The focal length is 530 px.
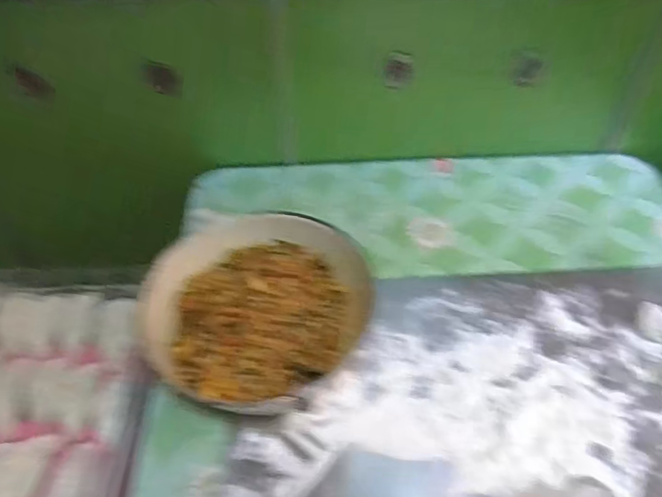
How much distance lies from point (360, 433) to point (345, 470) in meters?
0.034

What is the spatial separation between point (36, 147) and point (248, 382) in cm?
46.3

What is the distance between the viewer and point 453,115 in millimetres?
848

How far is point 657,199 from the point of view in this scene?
2.152ft

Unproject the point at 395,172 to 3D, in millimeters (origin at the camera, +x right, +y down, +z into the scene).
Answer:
(85, -99, 696)

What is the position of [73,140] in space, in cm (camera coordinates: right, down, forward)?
(-34.5, -14.4, 71.9)

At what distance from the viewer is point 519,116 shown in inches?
31.29

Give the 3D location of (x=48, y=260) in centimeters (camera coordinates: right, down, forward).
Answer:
(-38.6, 1.7, 73.3)

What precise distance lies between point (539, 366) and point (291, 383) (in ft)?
0.787

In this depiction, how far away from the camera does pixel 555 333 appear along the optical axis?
528 mm

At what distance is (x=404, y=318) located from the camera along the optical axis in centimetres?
54.5

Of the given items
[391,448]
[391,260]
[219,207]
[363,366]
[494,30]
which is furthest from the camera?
[494,30]

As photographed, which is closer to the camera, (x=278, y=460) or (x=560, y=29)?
(x=278, y=460)

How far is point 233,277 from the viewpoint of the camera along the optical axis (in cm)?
50.5

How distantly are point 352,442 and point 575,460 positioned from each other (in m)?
0.188

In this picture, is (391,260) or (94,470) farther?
(391,260)

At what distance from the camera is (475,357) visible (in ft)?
1.679

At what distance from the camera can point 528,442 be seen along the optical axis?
1.505ft

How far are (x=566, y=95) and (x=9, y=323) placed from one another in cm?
75.7

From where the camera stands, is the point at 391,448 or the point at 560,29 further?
the point at 560,29

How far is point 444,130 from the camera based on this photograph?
86.7cm

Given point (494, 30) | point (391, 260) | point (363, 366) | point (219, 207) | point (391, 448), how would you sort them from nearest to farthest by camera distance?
point (391, 448), point (363, 366), point (391, 260), point (219, 207), point (494, 30)

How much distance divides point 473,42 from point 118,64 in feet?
1.668
